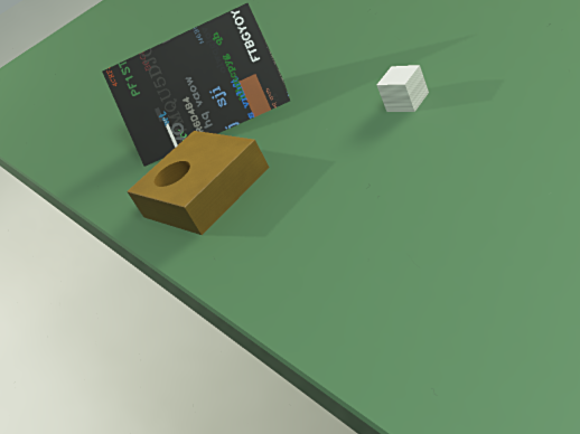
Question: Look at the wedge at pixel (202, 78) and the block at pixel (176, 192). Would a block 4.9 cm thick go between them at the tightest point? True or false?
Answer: false

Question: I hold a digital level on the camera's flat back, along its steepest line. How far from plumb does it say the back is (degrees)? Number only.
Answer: 34

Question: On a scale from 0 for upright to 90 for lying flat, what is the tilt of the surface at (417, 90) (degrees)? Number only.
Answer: 0

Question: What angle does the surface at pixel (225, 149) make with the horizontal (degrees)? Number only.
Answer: 0

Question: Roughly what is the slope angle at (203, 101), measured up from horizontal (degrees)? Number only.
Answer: 59

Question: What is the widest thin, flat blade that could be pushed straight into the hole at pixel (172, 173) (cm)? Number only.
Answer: 3.3

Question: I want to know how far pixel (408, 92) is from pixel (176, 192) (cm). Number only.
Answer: 19.6

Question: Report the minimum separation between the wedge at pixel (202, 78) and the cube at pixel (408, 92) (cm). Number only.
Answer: 11.4

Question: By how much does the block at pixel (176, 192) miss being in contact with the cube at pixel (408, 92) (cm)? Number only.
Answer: 10.6

